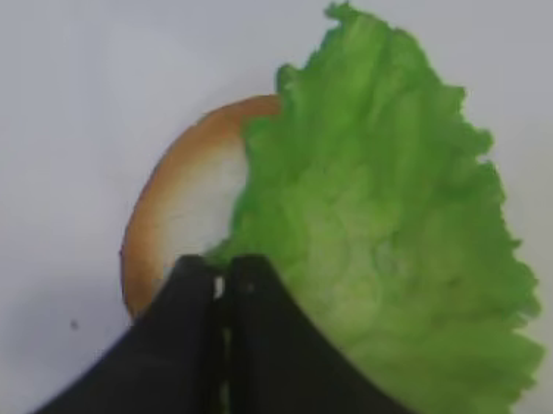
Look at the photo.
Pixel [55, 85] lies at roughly 24.2 cm from the camera.
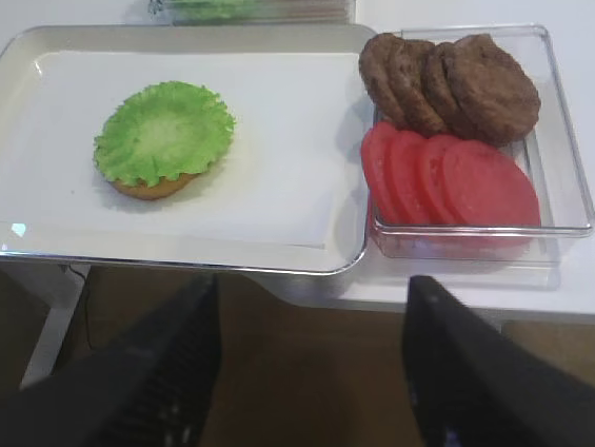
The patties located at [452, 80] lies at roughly 36.1 cm from the camera.
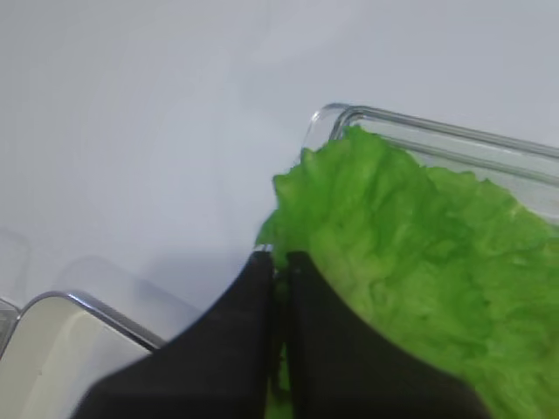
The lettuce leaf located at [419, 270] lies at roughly 16.3 cm from the camera.
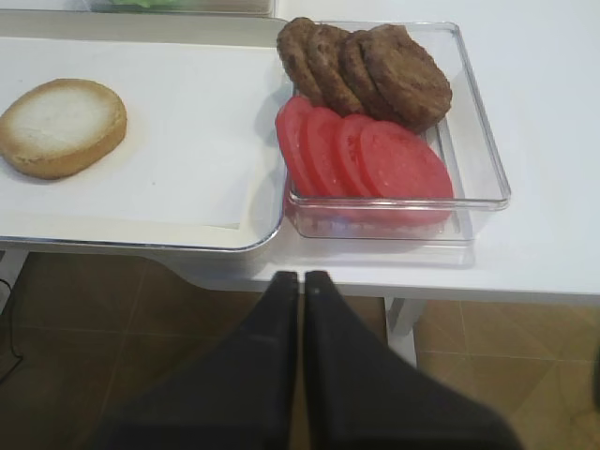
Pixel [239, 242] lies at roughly 30.7 cm from the camera.
